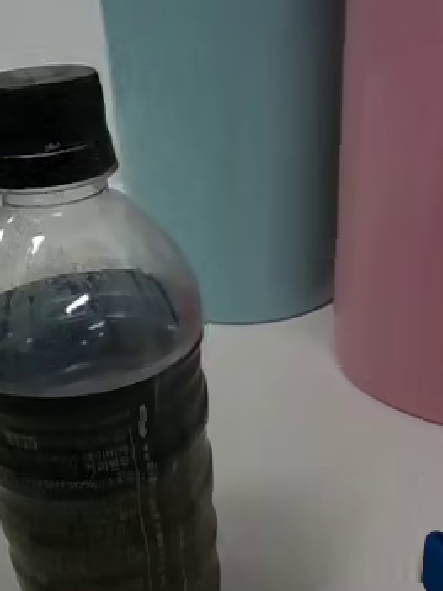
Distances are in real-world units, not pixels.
* **distance from point (268, 556) to point (110, 216):** 0.157 m.
* **measured distance point (253, 265) to the bottle at (88, 386):** 0.251 m.
* **Euclidean distance point (356, 187) to point (240, 505):** 0.155 m.
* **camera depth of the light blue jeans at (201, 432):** No light blue jeans in this image.
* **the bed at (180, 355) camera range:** Not found.
